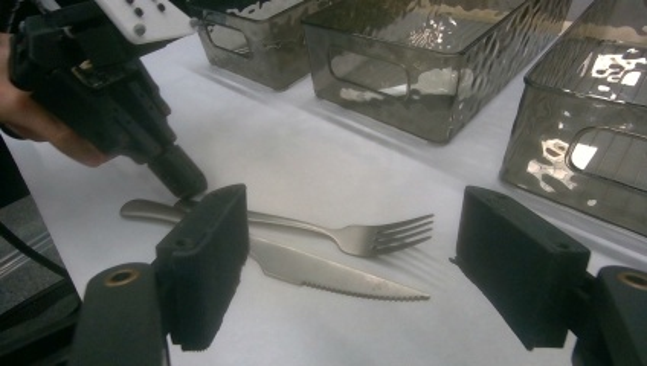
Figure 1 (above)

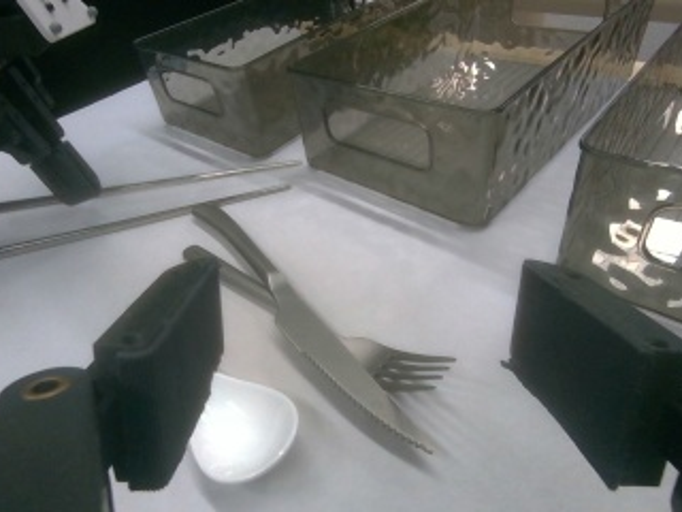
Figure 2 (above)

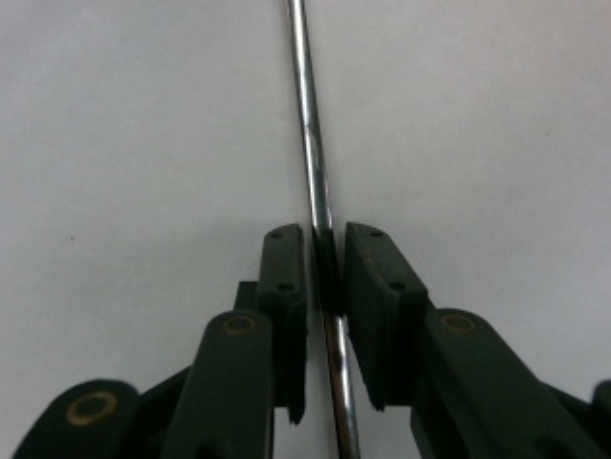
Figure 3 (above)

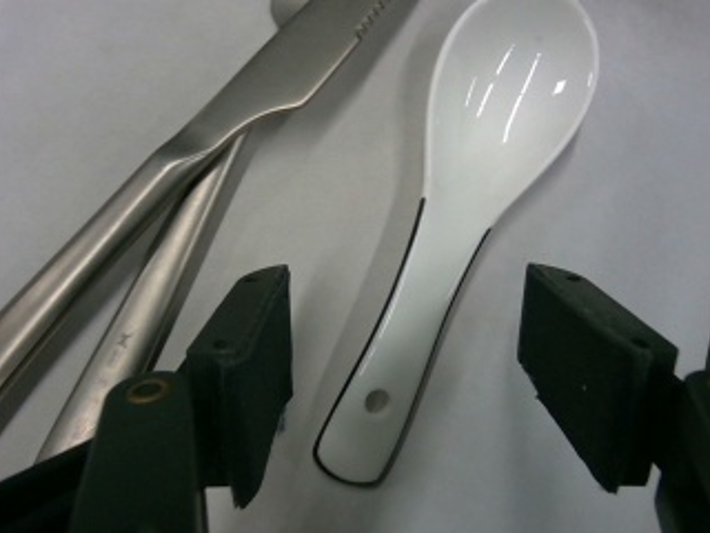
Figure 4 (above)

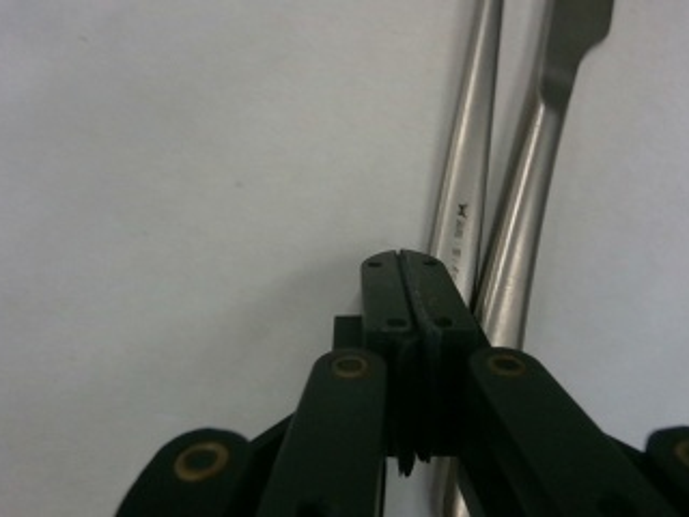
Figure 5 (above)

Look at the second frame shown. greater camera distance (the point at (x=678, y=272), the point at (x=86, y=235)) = point at (x=86, y=235)
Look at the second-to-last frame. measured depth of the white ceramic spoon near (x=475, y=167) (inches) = 5.3
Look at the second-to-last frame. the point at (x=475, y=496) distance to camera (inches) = 4.6
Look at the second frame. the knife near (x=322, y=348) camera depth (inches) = 8.7
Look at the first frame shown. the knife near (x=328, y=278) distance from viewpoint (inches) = 7.8
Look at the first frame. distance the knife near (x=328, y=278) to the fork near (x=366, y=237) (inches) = 1.4
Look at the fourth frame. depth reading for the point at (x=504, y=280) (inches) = 5.1
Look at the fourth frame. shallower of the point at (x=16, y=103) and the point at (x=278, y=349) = point at (x=278, y=349)
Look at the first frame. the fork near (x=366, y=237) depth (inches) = 8.4
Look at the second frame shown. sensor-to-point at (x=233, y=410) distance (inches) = 8.2
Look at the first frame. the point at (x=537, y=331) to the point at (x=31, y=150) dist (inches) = 17.7
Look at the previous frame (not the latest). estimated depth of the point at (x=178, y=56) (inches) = 5.4
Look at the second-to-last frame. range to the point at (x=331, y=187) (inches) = 5.2
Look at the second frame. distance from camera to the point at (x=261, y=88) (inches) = 13.5
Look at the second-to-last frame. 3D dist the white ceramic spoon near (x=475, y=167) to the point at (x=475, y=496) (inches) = 3.4
